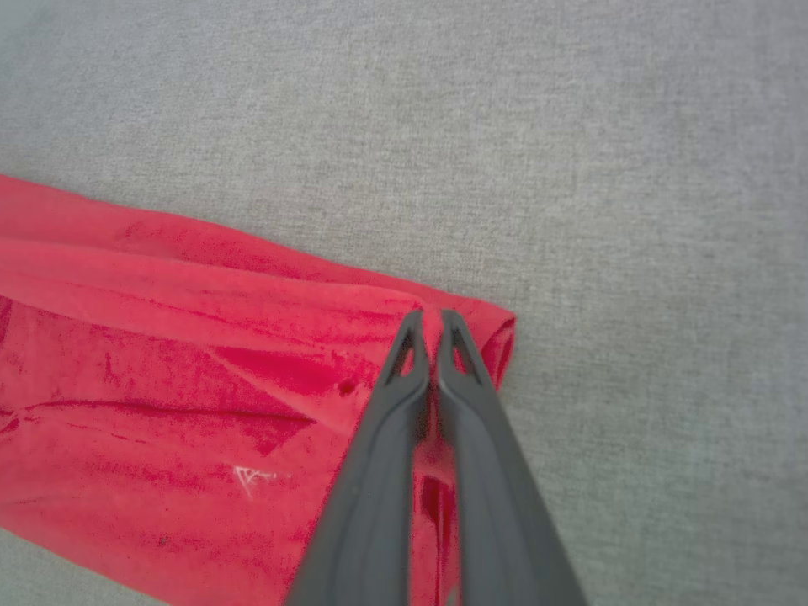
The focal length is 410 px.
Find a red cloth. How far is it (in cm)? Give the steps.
Pixel: (164, 354)
Edge pixels: (111, 577), (212, 224)
Size in pixels = √((212 − 111)² + (577 − 224)²) = 367 px
Real size ≈ 15.7 cm
Distance from the camera = focal length × real size / size in pixels = 410 × 15.7 / 367 = 17.5 cm
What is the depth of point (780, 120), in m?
0.142
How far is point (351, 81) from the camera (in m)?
0.192
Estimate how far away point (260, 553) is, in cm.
14.9
